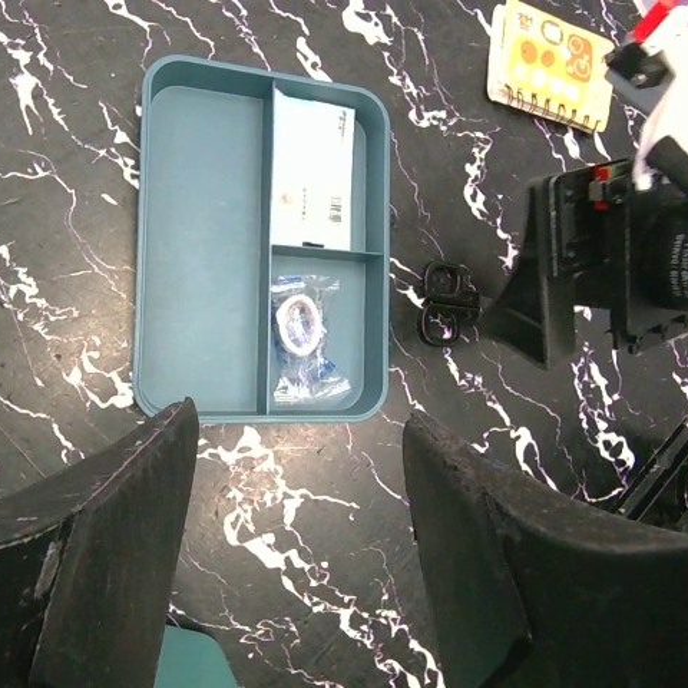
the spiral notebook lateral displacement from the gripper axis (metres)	right by 0.187
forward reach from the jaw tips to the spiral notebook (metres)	0.361
